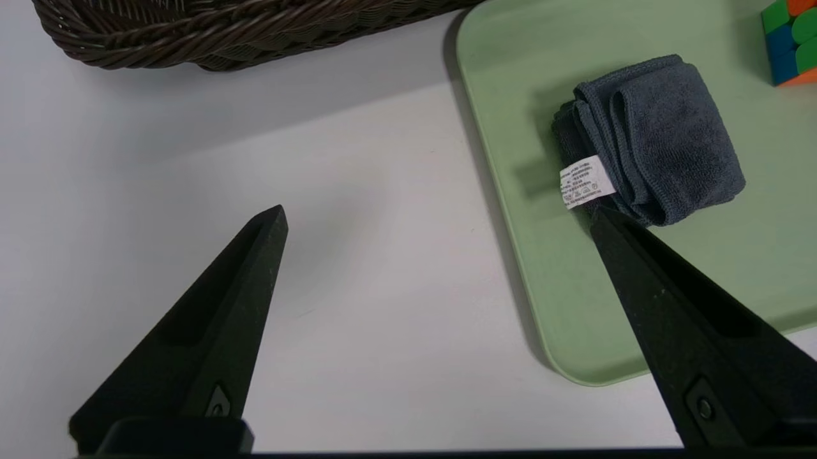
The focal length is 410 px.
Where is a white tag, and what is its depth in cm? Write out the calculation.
Position in the image: (585, 180)
Edges: (561, 190), (606, 173)
Apparent span = √((606 - 561)² + (190 - 173)²) = 48 px
Physical span ≈ 3.0 cm
Depth = focal length · physical span / apparent span = 410 · 3.0 / 48 = 25.6 cm
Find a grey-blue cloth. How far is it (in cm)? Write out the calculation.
Position in the image: (639, 120)
Edges: (614, 71), (675, 221)
Apparent span = √((675 - 614)² + (221 - 71)²) = 162 px
Physical span ≈ 9.7 cm
Depth = focal length · physical span / apparent span = 410 · 9.7 / 162 = 24.5 cm
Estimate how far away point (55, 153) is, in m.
0.292
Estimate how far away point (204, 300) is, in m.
0.083
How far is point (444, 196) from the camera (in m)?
0.284
